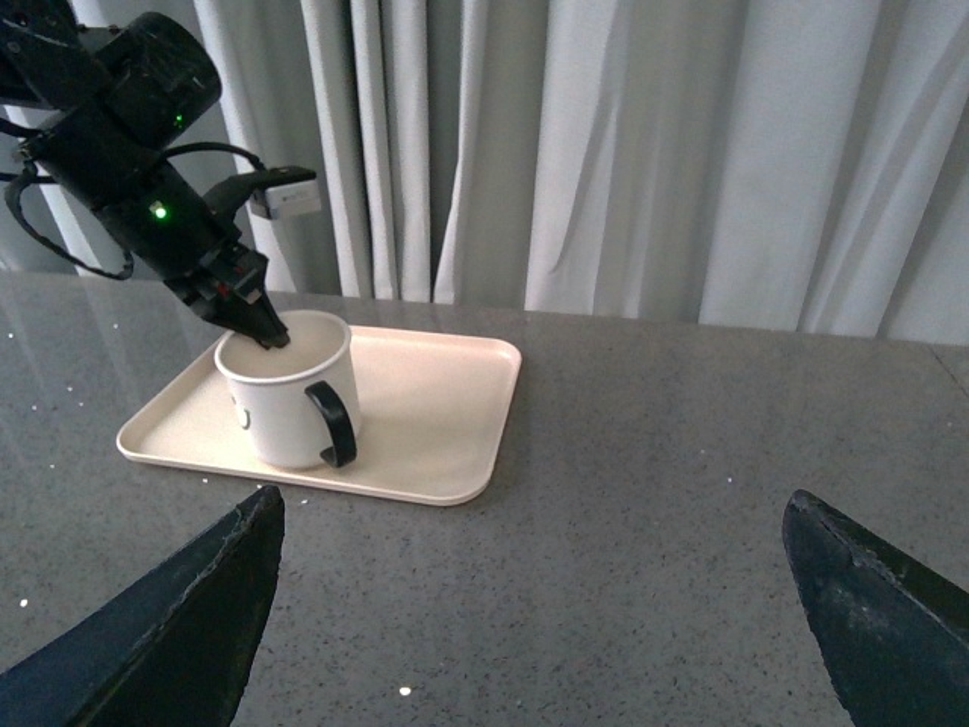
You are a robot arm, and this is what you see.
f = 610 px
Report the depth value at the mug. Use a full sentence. Along the camera's viewing axis, the mug is 15.7 in out.
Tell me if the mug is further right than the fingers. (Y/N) N
